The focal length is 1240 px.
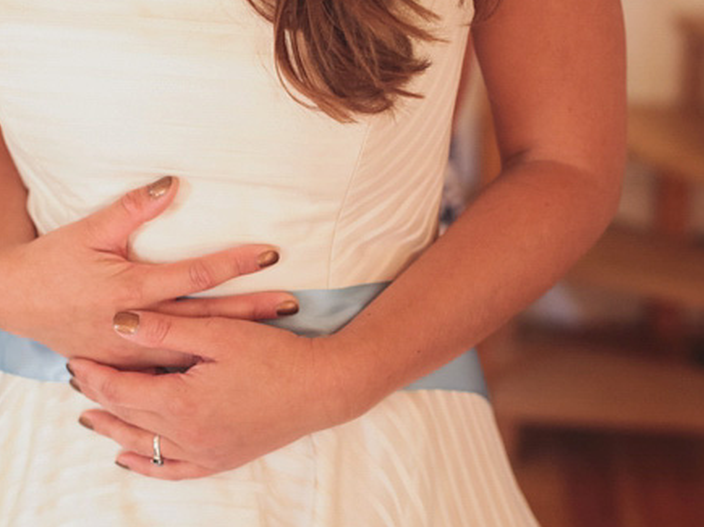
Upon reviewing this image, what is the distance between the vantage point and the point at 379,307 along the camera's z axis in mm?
892

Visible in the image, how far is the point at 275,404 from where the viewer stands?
32.9 inches

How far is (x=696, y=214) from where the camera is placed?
326cm

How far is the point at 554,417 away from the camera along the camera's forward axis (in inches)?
102

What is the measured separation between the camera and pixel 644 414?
258 cm

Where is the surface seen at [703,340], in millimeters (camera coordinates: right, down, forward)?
(905, 198, 3267)

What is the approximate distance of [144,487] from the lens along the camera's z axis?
89 cm

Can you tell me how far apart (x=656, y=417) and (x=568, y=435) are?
293 millimetres

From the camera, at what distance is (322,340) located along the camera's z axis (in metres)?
0.86

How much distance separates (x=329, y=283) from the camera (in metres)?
0.93

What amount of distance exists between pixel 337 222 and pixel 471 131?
2.06m

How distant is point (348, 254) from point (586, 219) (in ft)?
0.59

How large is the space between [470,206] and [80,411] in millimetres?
338

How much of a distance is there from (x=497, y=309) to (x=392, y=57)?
0.20m

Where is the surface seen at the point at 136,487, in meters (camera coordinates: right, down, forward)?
(-0.15, 0.16, 0.89)

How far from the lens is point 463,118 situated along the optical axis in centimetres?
293

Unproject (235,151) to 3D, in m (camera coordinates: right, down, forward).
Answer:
(-0.08, -0.08, 0.89)

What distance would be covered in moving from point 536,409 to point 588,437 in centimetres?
30
